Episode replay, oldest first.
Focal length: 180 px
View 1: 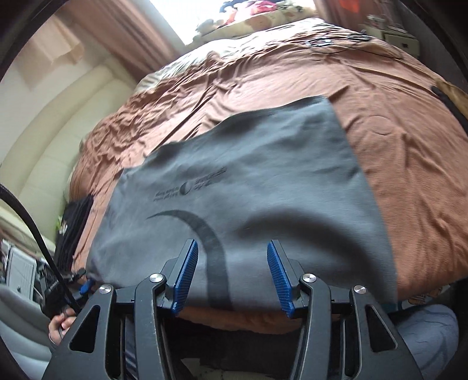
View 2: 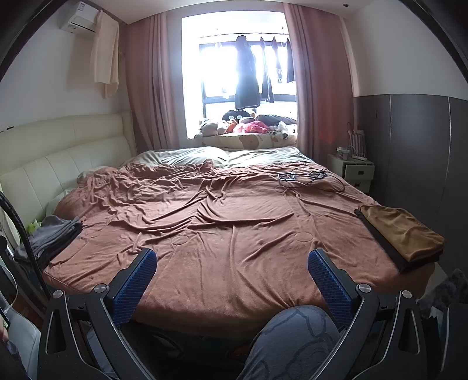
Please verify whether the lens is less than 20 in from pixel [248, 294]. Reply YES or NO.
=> YES
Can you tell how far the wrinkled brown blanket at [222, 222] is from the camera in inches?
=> 20.6 in
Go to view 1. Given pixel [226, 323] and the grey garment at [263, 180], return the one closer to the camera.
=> pixel [226, 323]
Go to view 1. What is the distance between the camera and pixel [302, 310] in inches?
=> 2.4 in
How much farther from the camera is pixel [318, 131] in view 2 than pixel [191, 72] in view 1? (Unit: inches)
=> 37.3 in
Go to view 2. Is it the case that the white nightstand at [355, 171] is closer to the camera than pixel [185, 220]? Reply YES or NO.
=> NO
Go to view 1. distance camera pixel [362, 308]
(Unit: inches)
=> 2.0 in
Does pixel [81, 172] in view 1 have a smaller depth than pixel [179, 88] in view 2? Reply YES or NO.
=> YES
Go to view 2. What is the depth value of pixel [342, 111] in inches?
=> 62.6 in
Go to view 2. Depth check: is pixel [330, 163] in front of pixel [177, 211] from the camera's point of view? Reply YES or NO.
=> NO
